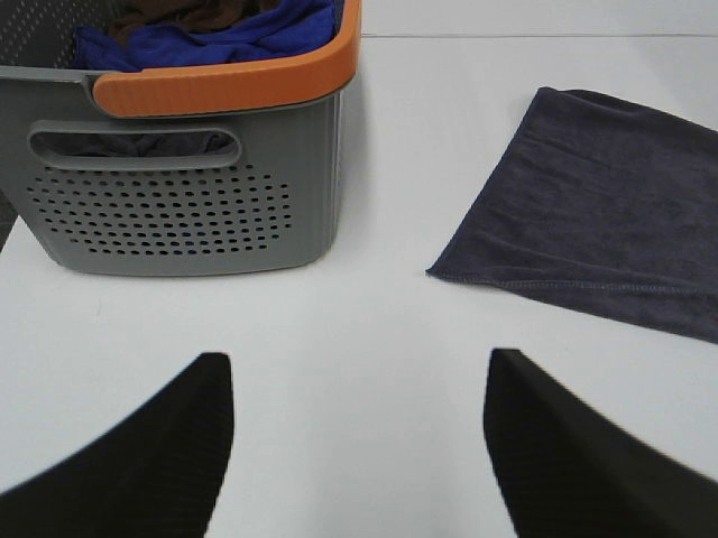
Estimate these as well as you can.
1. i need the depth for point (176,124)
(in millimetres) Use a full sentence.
Point (176,124) sits 313 mm from the camera.
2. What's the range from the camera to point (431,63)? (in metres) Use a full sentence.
Point (431,63) sits 0.66 m from the camera.
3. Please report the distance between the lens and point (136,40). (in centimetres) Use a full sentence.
The distance between the lens and point (136,40) is 53 cm.
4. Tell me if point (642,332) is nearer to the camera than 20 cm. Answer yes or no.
no
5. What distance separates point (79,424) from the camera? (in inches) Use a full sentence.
The range from the camera to point (79,424) is 14 in.
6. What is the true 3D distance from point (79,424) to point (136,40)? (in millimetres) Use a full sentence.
The distance separating point (79,424) and point (136,40) is roughly 353 mm.
